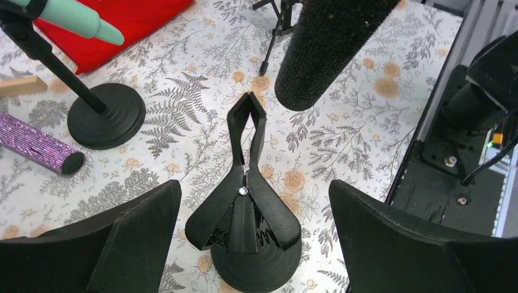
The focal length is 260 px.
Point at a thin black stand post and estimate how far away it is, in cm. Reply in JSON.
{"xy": [107, 113], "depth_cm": 38.1}
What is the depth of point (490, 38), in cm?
46.4
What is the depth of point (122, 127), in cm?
37.5
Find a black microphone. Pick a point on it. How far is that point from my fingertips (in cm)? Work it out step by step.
Where the fingertips would meet: at (256, 182), depth ≈ 14.9 cm
Black microphone: at (339, 22), depth ≈ 11.6 cm
Ahead = object depth - fingertip depth = 11.6 - 14.9 = -3.3 cm
Right of the fingertips ≈ 3.7 cm
Down from the fingertips ≈ -7.5 cm
Total distance = √(ahead² + right² + down²) = √((-3.3)² + 3.7² + (-7.5)²) = 9.0 cm
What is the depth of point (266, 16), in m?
0.495
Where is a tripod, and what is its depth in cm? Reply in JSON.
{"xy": [283, 28], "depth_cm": 45.3}
